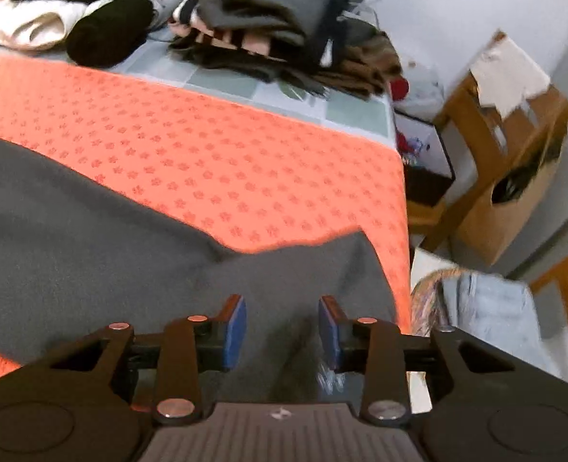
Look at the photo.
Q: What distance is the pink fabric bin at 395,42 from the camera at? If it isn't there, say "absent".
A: absent
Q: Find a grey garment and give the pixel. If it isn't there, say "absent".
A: 50,240
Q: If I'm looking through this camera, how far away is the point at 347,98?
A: Approximately 51.5 cm.
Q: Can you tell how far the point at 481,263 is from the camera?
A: The point at 481,263 sits about 84.8 cm away.
